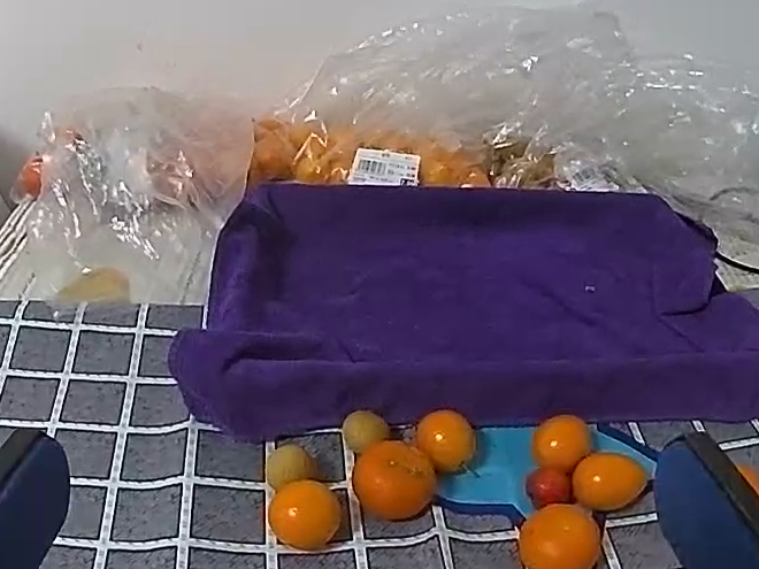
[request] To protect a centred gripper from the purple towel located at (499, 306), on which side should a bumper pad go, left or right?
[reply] Right.
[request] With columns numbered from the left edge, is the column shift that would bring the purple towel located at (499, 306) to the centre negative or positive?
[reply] Negative.
